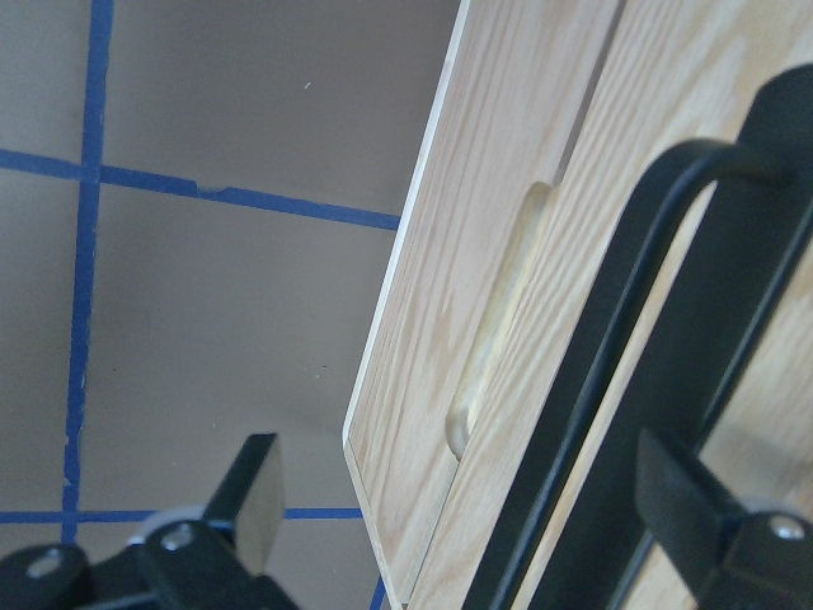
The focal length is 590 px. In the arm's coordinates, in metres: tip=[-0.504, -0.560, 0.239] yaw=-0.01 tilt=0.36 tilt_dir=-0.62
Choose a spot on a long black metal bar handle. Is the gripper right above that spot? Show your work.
Long black metal bar handle: at (665, 193)
Going straight down, the gripper lands at: (328, 221)
Offset right in the picture ≈ 0.040 m
Offset up in the picture ≈ 0.069 m
Picture right, in the arm's axes = (cos(yaw), sin(yaw)) = (cos(-0.01), sin(-0.01)) = (1.000, -0.010)
Picture up, in the arm's axes = (-sin(yaw), cos(yaw)) = (0.010, 1.000)
Move = offset right * picture right + offset up * picture up = 0.040 * (1.000, -0.010) + 0.069 * (0.010, 1.000) = (0.041, 0.069) m
Target = tip + move = (-0.504, -0.560) + (0.041, 0.069) = (-0.463, -0.491) m
Length of the move = sqrt(0.041^2 + 0.069^2) = 0.080 m
Lined up (within 0.02 m)? 0.080 >= 0.02, so no
